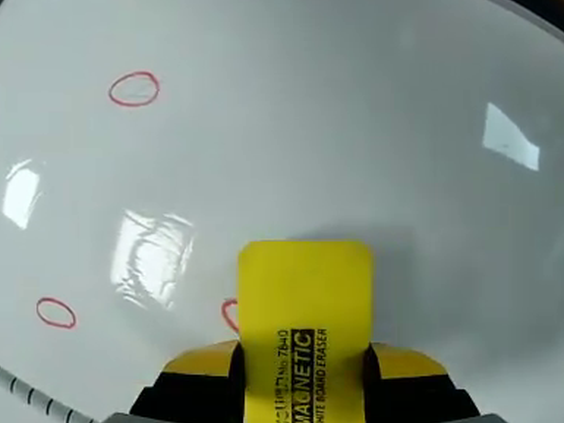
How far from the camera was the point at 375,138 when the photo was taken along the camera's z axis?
14.9cm

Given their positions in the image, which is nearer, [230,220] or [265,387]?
[265,387]

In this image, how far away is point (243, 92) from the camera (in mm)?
160

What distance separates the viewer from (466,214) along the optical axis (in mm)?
140

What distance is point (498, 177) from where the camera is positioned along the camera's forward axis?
0.139 meters

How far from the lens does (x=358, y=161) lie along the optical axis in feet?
0.490

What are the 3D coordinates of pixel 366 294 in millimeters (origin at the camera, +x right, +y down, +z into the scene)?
(26, 26, 92)

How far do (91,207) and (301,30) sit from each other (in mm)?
165

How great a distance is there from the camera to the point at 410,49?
15.1cm

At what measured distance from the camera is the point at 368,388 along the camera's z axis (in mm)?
80

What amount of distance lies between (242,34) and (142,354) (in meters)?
0.198

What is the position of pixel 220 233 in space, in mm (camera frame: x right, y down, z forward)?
(-31, 11, 154)

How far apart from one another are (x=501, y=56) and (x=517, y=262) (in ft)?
0.432

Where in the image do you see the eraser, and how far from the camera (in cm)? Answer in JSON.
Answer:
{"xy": [305, 346], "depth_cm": 9.2}

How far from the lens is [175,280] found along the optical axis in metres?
0.155

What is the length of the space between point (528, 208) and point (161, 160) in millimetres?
210

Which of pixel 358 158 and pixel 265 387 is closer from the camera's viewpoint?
pixel 265 387
